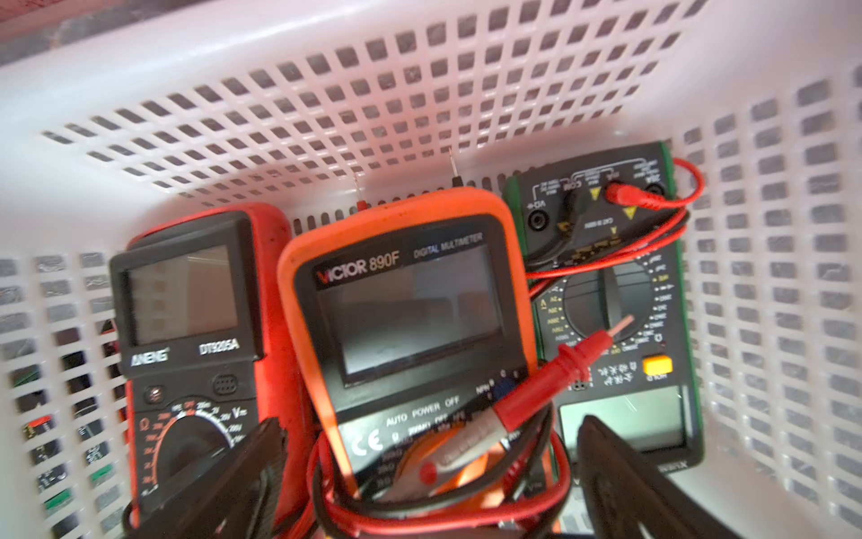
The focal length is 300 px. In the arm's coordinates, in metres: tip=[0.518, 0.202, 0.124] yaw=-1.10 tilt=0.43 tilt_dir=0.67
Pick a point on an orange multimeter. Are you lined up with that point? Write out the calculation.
Orange multimeter: pixel (405, 300)
Spot straight below the gripper: (429, 422)
Error right in the image: about -0.008 m
Error up in the image: about 0.039 m
Image right, in the arm's axes = (cos(yaw), sin(yaw)) = (cos(-1.10), sin(-1.10)) = (0.454, -0.891)
Image up, in the arm's axes = (-sin(yaw), cos(yaw)) = (0.891, 0.454)
Move = error right * image right + error up * image up = -0.008 * (0.454, -0.891) + 0.039 * (0.891, 0.454) = (0.031, 0.025) m
Target = tip + move = (0.518, 0.202) + (0.031, 0.025) = (0.549, 0.227) m
Distance to move = sqrt(0.031^2 + 0.025^2) = 0.040 m
Lined up (within 0.02 m)? 0.040 >= 0.02, so no
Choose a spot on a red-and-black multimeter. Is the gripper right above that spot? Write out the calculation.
Red-and-black multimeter: pixel (211, 371)
Spot straight below the gripper: (429, 422)
Error right in the image: about -0.095 m
Error up in the image: about 0.005 m
Image right, in the arm's axes = (cos(yaw), sin(yaw)) = (cos(-1.10), sin(-1.10)) = (0.454, -0.891)
Image up, in the arm's axes = (-sin(yaw), cos(yaw)) = (0.891, 0.454)
Move = error right * image right + error up * image up = -0.095 * (0.454, -0.891) + 0.005 * (0.891, 0.454) = (-0.039, 0.087) m
Target = tip + move = (0.518, 0.202) + (-0.039, 0.087) = (0.479, 0.289) m
Distance to move = sqrt((-0.039)^2 + 0.087^2) = 0.095 m
Lined up (within 0.02 m)? 0.095 >= 0.02, so no
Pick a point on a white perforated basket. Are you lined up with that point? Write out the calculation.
White perforated basket: pixel (229, 102)
Spot straight below the gripper: (429, 422)
Error right in the image: about -0.078 m
Error up in the image: about 0.106 m
Image right, in the arm's axes = (cos(yaw), sin(yaw)) = (cos(-1.10), sin(-1.10)) = (0.454, -0.891)
Image up, in the arm's axes = (-sin(yaw), cos(yaw)) = (0.891, 0.454)
Move = error right * image right + error up * image up = -0.078 * (0.454, -0.891) + 0.106 * (0.891, 0.454) = (0.059, 0.118) m
Target = tip + move = (0.518, 0.202) + (0.059, 0.118) = (0.577, 0.320) m
Distance to move = sqrt(0.059^2 + 0.118^2) = 0.132 m
Lined up (within 0.02 m)? 0.132 >= 0.02, so no
